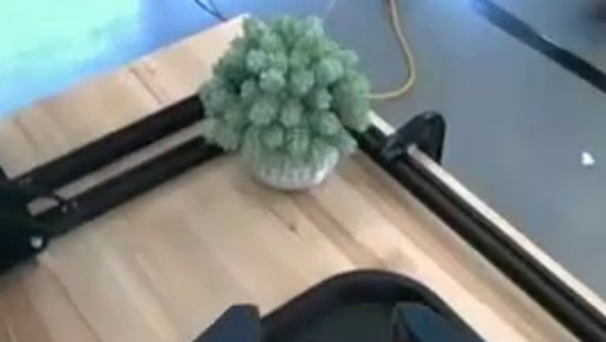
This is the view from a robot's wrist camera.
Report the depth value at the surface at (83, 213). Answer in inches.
26.3 in
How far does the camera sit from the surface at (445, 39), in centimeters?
231.7 cm
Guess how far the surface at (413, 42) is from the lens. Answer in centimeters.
230.9 cm
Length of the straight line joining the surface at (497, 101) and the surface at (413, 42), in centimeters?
34.8 cm
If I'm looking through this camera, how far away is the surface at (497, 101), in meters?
2.113 m
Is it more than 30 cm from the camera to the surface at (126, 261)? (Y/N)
Y
